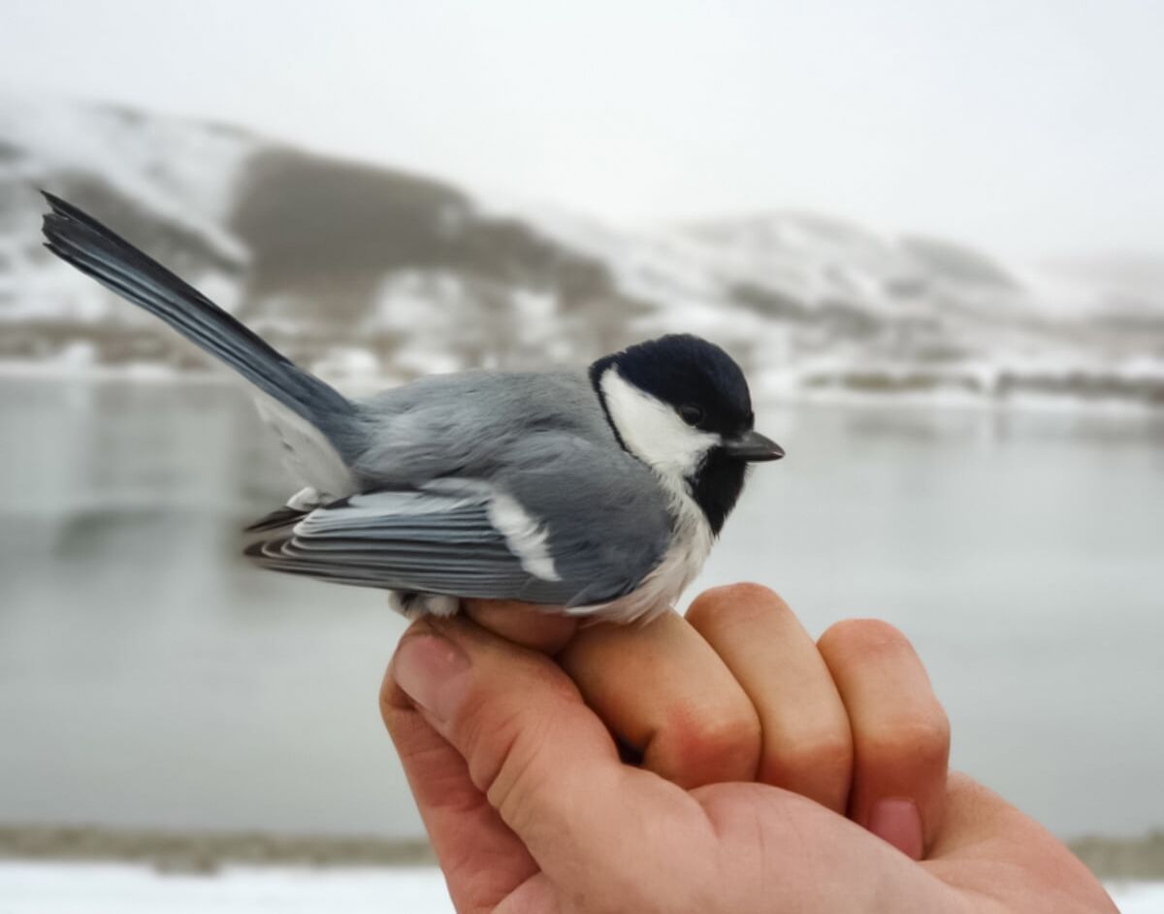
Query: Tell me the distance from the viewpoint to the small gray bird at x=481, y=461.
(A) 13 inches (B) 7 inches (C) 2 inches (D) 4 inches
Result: B
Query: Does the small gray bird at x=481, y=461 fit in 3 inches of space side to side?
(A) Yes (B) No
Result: A
